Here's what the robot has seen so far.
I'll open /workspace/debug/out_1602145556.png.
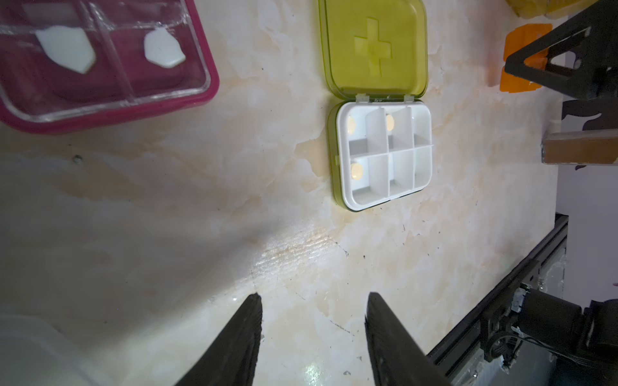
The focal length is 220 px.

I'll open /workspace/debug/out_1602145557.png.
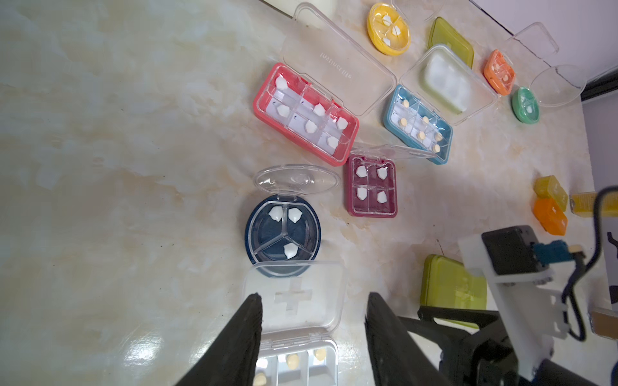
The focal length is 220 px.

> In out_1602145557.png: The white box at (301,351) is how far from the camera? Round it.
The camera is 20 cm from the white box at (301,351).
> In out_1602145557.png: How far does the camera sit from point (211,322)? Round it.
It's about 19 cm away.
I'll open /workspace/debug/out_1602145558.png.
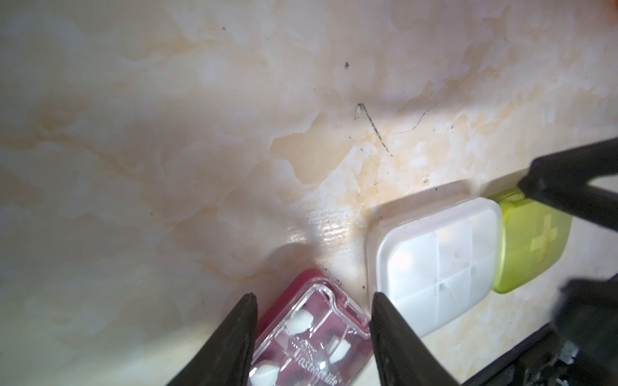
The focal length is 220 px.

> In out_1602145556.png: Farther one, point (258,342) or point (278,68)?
Point (278,68) sits farther back.
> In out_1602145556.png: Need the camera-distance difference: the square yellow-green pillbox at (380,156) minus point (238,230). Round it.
The square yellow-green pillbox at (380,156) is farther by 3 cm.
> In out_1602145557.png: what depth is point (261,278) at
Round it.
Depth: 20 cm.
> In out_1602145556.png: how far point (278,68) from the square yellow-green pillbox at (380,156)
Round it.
That's roughly 8 cm.
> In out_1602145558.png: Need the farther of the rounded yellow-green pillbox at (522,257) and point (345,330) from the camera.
The rounded yellow-green pillbox at (522,257) lies farther out.
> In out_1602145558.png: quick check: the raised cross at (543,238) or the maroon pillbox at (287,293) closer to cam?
Going with the maroon pillbox.
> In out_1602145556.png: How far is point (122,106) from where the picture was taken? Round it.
About 8 cm.
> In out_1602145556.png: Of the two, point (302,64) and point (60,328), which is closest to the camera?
Point (60,328), it seems.
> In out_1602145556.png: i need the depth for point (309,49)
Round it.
Point (309,49) sits about 13 cm away.
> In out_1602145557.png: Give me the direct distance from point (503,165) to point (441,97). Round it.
Estimated: 17 cm.
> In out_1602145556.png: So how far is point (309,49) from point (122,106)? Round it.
Roughly 10 cm.
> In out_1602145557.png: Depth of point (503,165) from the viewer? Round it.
The depth is 38 cm.
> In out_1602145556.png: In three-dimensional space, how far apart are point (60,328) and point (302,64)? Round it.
About 16 cm apart.
